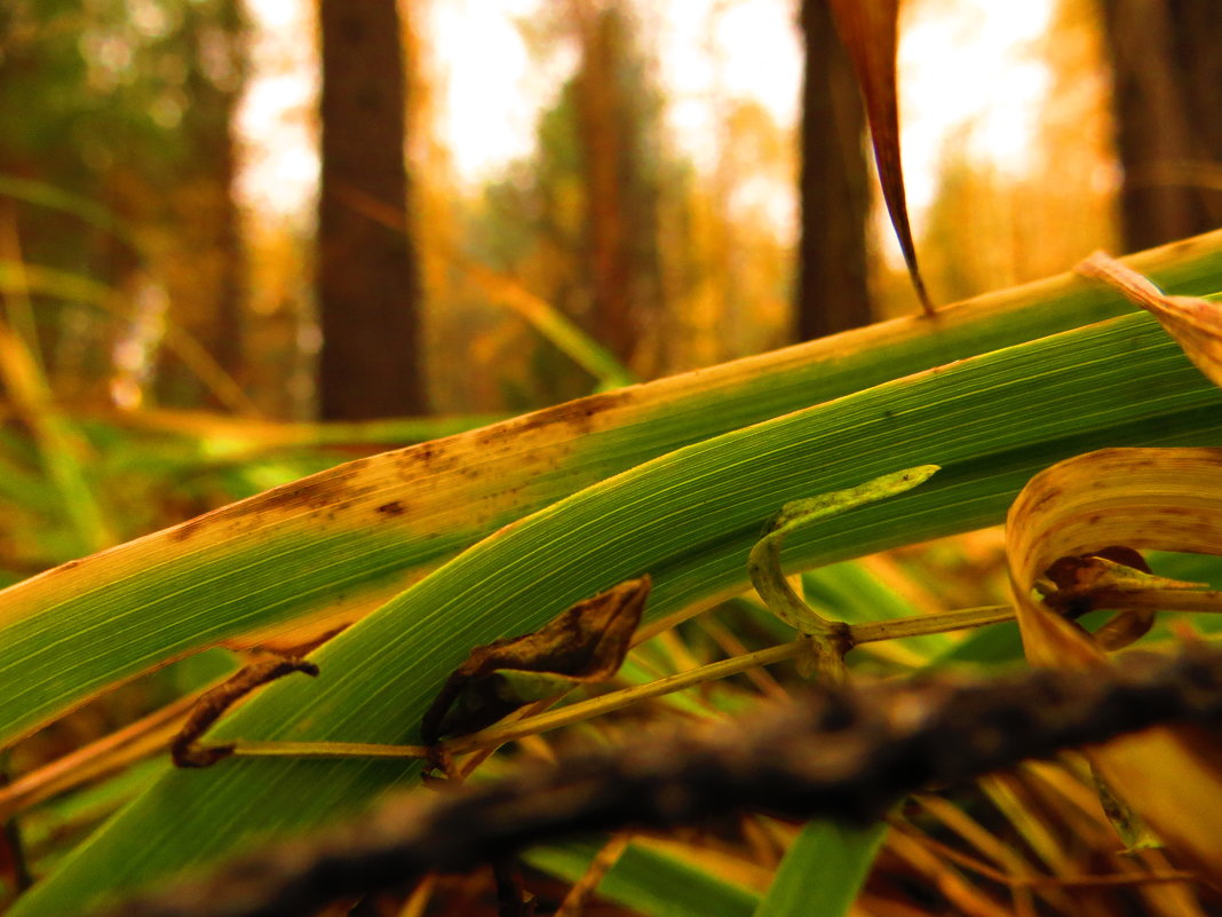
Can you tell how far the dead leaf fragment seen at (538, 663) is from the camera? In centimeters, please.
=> I'd estimate 8.5 centimeters.
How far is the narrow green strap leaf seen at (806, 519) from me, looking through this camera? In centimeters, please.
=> Looks like 8.2 centimeters.
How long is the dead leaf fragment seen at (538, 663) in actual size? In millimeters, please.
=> close to 24 millimeters
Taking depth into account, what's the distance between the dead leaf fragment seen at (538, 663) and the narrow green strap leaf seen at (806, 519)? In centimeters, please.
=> 2.7 centimeters or so.
